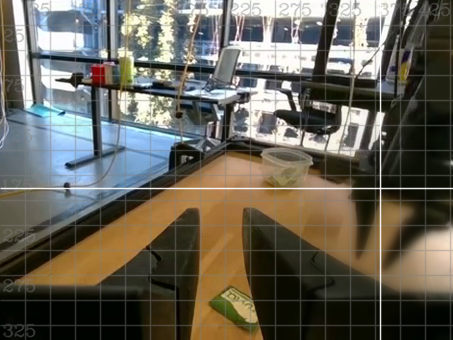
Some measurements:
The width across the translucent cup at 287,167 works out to 3.5 inches.
